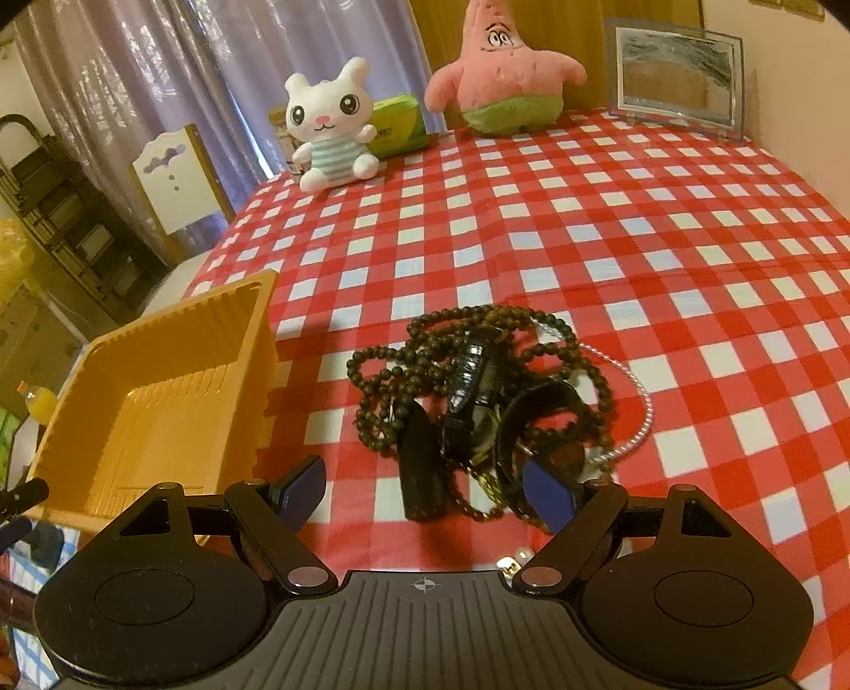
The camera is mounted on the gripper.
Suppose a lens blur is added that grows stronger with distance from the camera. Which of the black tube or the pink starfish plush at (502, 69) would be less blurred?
The black tube
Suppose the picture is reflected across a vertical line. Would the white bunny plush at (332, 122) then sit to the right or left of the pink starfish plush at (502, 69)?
Right
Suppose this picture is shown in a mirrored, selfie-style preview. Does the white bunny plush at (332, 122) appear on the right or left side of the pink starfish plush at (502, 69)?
Right
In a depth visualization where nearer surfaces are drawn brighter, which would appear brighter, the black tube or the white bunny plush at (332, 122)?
The black tube
